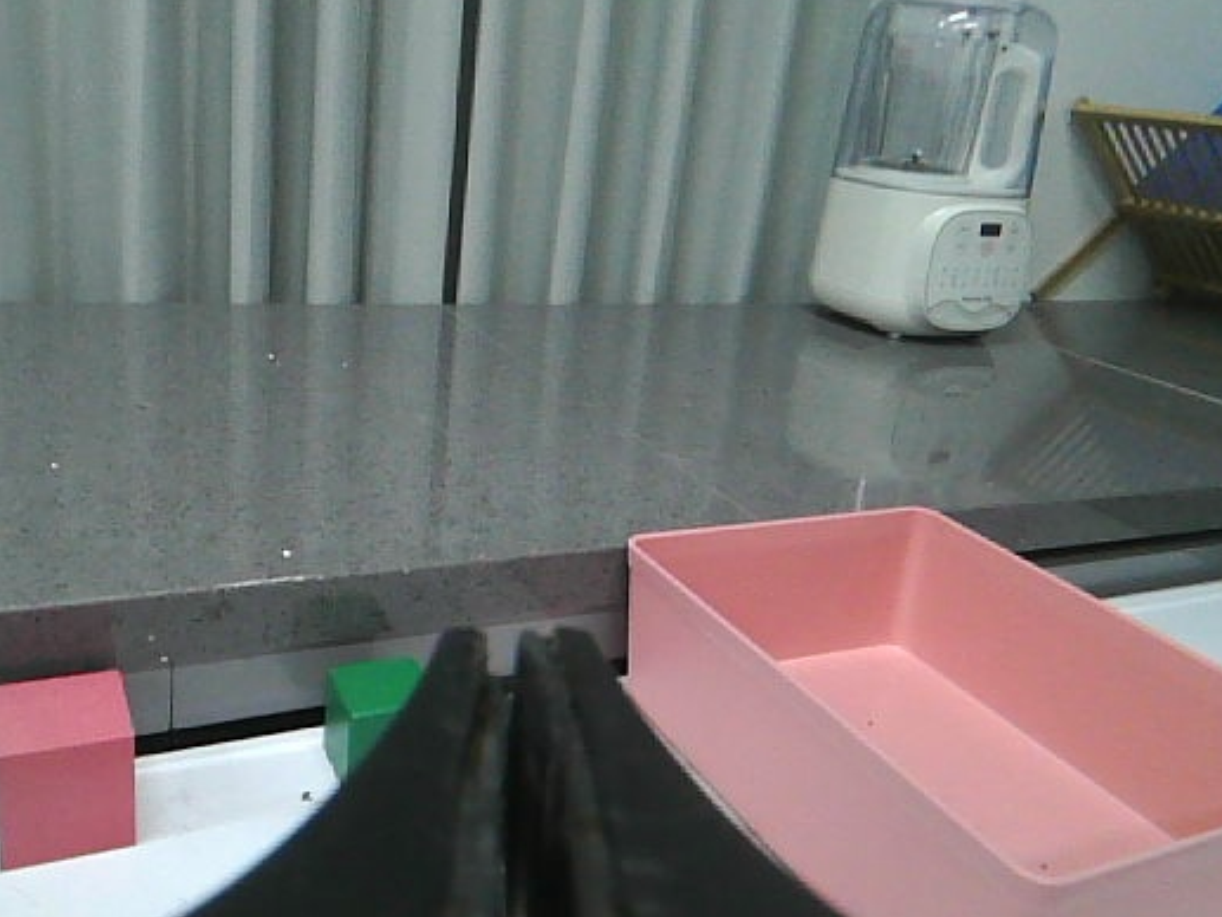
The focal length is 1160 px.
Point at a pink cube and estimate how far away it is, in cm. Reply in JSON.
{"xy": [62, 731], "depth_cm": 53.0}
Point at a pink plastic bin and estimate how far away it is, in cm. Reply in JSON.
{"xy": [1029, 790], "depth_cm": 65.7}
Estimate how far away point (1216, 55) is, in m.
1.63
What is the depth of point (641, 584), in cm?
67.4
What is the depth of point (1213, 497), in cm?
92.5
